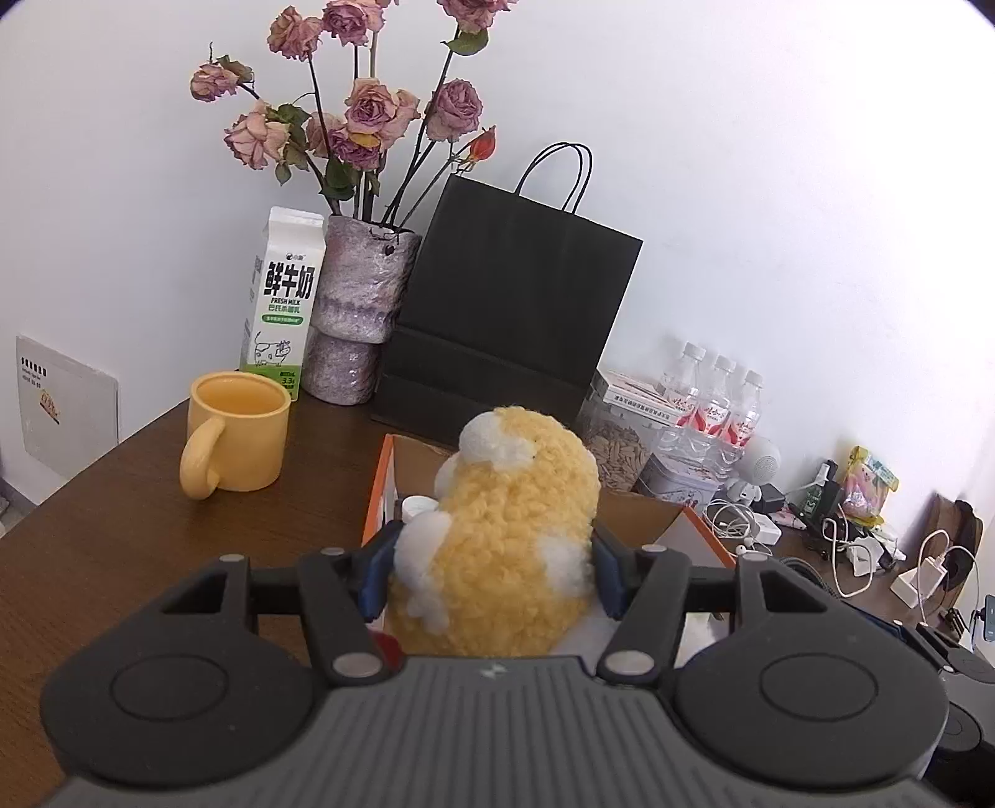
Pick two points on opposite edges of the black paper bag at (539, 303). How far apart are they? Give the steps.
True size: about 24.6 cm
Opposite edges: (418, 258), (609, 329)
Size in the image = sqrt((609 - 418)^2 + (329 - 258)^2) = 204 px
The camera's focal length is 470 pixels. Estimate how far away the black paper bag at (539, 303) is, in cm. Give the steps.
Distance from the camera = focal length * true size / size in the image = 470 * 24.6 / 204 = 56.7 cm
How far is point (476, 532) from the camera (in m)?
0.116
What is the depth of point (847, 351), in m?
0.668
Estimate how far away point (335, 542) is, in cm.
35.3
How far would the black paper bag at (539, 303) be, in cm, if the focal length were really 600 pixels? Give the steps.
Distance from the camera = focal length * true size / size in the image = 600 * 24.6 / 204 = 72.4 cm
